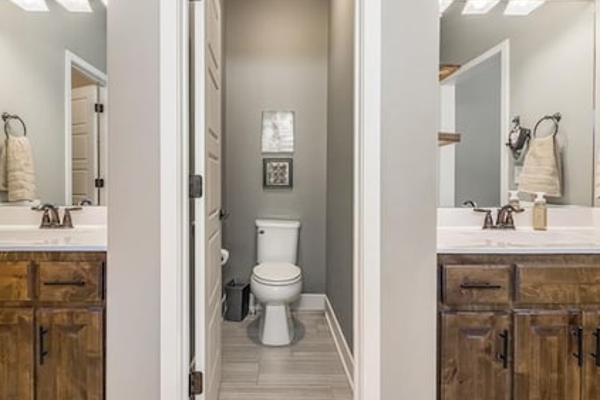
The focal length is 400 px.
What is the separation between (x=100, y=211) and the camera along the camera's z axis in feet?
6.68

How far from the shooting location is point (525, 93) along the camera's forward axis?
217cm

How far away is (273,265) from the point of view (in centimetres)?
285

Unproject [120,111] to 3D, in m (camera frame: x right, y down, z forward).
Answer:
(-0.64, -0.31, 1.35)

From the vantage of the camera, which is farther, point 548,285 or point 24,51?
point 24,51

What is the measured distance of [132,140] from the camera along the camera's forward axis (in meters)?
1.36

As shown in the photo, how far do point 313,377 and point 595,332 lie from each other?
54.0 inches

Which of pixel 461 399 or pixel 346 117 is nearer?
pixel 461 399

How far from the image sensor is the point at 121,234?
4.54 ft

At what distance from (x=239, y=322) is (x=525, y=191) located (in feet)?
6.97

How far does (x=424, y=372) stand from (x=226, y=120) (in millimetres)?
2432

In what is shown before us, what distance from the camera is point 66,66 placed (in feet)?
6.55

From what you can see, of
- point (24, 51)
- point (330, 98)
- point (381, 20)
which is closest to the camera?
point (381, 20)

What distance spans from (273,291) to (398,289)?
1262 millimetres

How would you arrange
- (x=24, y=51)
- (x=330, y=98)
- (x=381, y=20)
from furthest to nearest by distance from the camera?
1. (x=330, y=98)
2. (x=24, y=51)
3. (x=381, y=20)

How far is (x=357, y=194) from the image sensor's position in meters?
1.44

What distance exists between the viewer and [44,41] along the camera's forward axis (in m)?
1.99

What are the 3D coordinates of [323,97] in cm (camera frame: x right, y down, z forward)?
(19, -87, 332)

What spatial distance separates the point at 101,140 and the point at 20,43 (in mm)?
702

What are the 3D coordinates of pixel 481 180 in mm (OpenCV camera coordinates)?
(966, -113, 2189)

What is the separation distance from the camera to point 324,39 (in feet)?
10.8

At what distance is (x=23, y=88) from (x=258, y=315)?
7.23 feet
